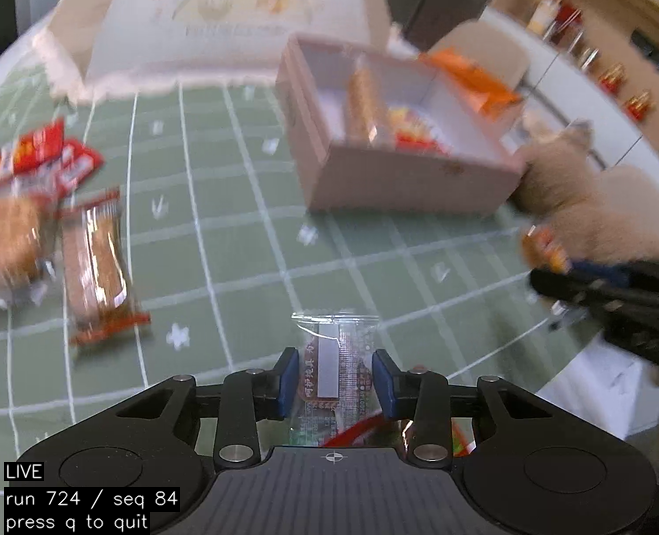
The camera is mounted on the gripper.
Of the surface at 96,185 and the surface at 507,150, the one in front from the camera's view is the surface at 96,185.
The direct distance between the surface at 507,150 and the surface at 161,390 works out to 13.3 inches.
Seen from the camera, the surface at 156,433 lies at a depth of 2.4 inches.
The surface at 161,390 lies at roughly 3.2 inches from the camera.
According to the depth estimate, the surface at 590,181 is 10.7 inches from the camera.
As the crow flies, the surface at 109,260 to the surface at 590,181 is 17.5 inches.
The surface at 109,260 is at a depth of 6.4 inches.
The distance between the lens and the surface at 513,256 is 11.7 inches.
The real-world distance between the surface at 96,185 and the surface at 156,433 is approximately 9.0 inches.
